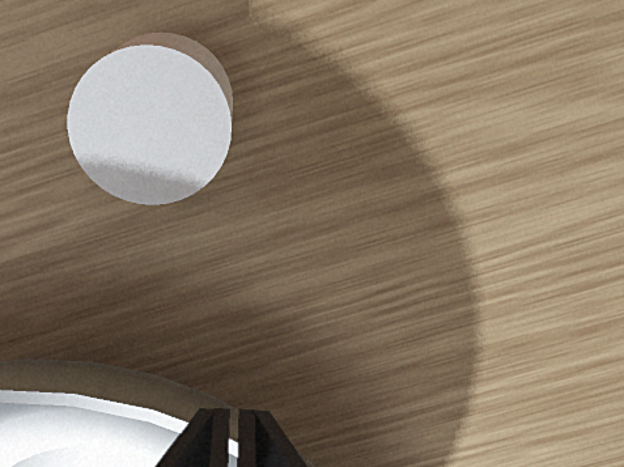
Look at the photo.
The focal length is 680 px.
- What horizontal-and-vertical displacement aligns the gripper with the cylinder at (152,119)?
- Left by 20 mm / up by 21 mm
- How far is pixel (368,407) from where the fingertips are?
- About 143 mm
- How far must I push the gripper forward so the fingertips line up with the cylinder at (152,119)?
- About 85 mm
- Quick one: lateral offset from the jaws to pixel (250,304)?
- Right by 3 mm
- How far must the jaws travel forward to reach the level of pixel (250,304)?
- About 114 mm
